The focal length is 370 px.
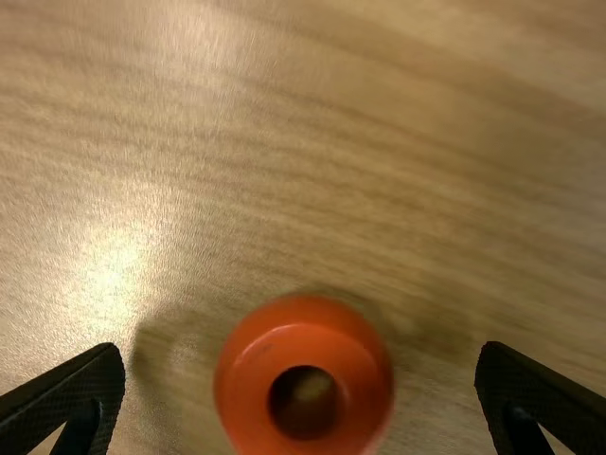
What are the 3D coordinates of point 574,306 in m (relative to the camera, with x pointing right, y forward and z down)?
(0.074, 0.097, 0.021)

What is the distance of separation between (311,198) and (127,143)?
0.168 ft

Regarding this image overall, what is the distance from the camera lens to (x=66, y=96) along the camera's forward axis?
97mm

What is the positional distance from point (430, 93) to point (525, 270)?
0.175ft

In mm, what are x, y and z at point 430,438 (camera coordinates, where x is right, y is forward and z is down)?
(37, 100, 57)

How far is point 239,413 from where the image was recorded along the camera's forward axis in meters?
0.081

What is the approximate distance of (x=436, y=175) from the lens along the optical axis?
0.096 m

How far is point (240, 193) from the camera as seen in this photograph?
3.84 inches

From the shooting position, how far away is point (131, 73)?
9.7 centimetres

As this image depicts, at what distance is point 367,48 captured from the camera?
0.095 m

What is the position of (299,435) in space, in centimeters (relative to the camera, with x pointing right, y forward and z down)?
(0.1, 8.2, 4.6)

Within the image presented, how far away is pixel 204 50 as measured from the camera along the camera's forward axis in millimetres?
96

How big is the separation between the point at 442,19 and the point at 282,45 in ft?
0.138

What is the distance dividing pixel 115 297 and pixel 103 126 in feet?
0.151

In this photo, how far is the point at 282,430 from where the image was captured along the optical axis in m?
0.081

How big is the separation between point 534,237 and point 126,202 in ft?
0.358

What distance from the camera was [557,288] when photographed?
97 millimetres

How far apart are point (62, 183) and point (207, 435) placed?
0.261ft
